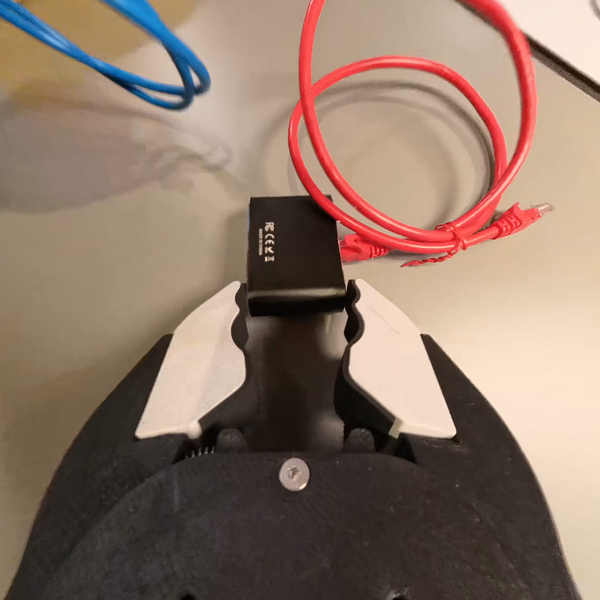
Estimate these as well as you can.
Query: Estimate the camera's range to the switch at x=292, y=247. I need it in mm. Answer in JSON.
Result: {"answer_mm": 137}
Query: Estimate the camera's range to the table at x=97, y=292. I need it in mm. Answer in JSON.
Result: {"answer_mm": 175}
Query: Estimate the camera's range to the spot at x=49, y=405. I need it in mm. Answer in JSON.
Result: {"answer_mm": 159}
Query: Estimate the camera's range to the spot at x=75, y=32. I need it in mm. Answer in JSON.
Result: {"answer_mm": 248}
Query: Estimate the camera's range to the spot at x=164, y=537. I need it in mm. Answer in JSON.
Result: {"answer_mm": 42}
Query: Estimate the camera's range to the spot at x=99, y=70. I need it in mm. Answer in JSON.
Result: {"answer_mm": 161}
